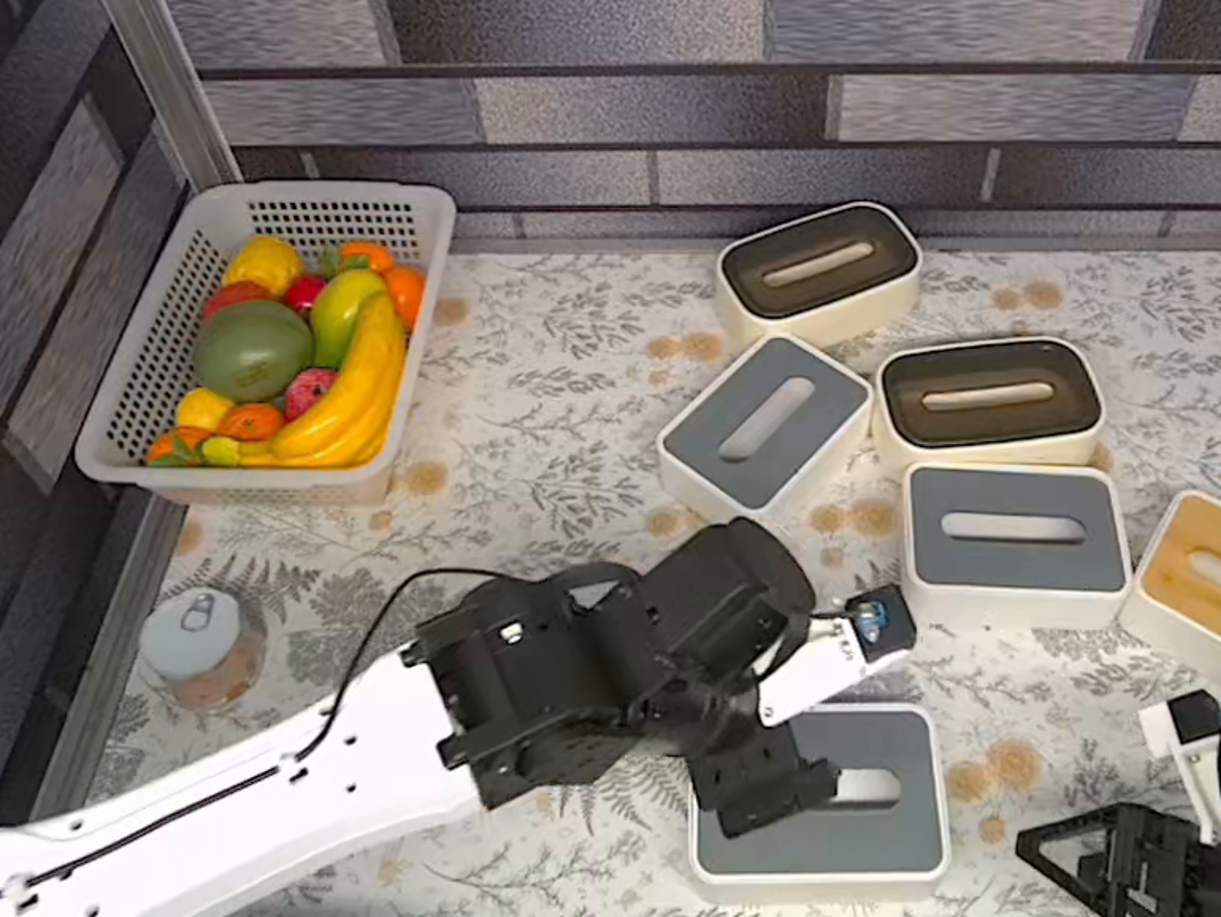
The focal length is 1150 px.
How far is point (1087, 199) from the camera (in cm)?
124.5
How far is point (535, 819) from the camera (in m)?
0.860
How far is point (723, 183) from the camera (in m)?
1.222
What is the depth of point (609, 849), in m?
0.844
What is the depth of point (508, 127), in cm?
116.7
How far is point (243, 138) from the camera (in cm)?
116.1
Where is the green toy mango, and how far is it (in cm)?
(252, 349), 103.0 cm
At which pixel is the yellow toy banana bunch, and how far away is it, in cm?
(344, 429), 97.6 cm
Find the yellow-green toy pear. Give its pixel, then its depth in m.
(340, 297), 1.076 m
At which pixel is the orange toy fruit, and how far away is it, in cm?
(405, 286), 111.2 cm
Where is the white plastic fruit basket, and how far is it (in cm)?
(268, 346), 104.1 cm
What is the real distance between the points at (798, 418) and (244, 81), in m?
0.630
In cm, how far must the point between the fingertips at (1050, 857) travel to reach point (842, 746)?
15.9
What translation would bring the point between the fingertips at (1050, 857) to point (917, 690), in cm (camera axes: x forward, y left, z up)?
17.8, 5.9, 5.6
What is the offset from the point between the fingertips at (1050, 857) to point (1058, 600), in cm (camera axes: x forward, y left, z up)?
16.8, -5.1, 13.1
